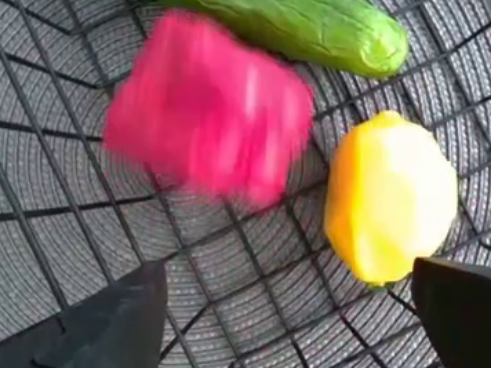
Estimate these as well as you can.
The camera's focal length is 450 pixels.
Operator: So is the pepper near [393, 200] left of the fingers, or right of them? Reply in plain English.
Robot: From what I can see, right.
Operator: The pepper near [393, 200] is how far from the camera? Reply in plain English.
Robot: It's roughly 17.7 centimetres from the lens.
